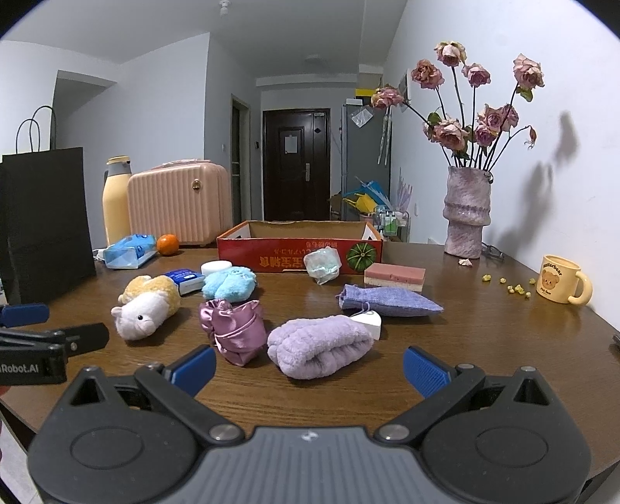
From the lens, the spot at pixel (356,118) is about 285.9 centimeters away.
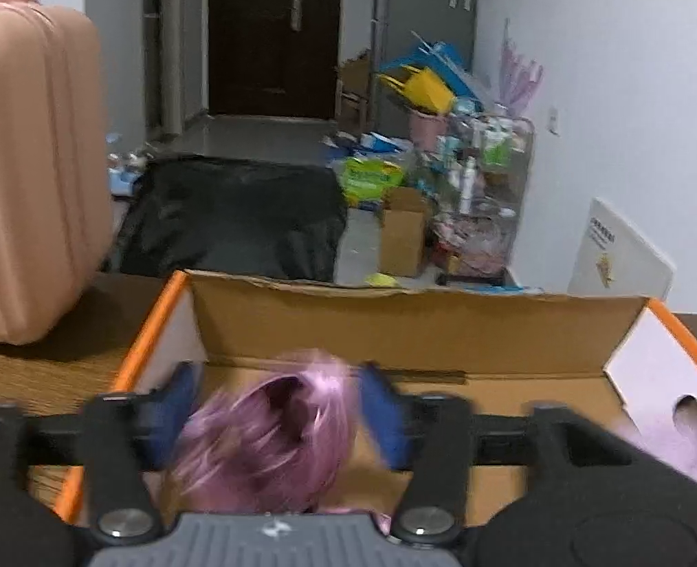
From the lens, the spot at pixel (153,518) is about 6.1 centimeters away.
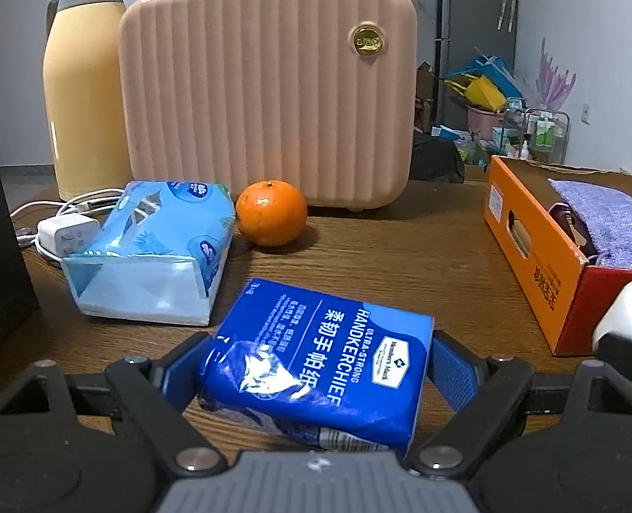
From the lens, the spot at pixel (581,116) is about 155.7 centimeters away.
